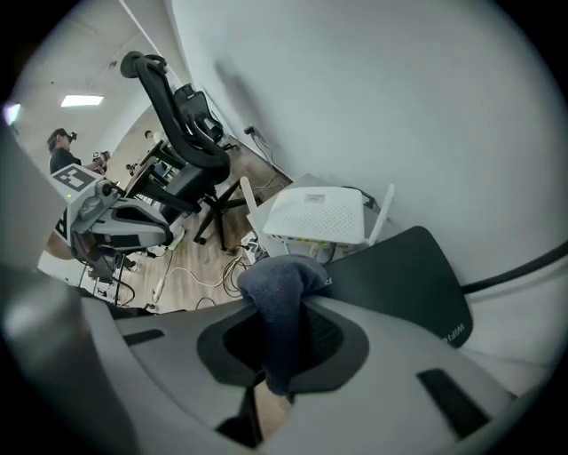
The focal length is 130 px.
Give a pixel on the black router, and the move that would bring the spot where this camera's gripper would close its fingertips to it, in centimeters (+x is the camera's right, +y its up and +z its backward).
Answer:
[404,275], offset (14.7, -0.6, -1.8)

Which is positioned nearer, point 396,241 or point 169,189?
point 396,241

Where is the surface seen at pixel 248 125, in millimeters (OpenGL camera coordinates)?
(-265, 682, -764)

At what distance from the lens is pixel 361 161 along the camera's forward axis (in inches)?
9.31

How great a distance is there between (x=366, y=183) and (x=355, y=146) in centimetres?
8.8

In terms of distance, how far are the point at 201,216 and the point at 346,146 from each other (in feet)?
4.511

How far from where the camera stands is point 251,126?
70.4cm

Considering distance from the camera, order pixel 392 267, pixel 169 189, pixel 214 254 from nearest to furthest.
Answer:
pixel 392 267
pixel 169 189
pixel 214 254

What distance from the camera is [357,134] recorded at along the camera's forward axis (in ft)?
0.650

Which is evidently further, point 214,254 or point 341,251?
point 214,254

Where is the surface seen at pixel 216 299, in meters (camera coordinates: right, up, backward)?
(-0.421, -0.440, -0.692)

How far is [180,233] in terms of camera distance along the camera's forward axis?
1.168 meters

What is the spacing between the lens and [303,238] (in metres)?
0.219

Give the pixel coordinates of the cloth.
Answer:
(277, 299)

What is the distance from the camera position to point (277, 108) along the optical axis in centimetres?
34.9

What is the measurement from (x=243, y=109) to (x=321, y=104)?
2.175ft

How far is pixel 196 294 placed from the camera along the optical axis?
761 millimetres

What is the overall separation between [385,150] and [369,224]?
0.130m

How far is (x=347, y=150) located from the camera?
0.825 ft
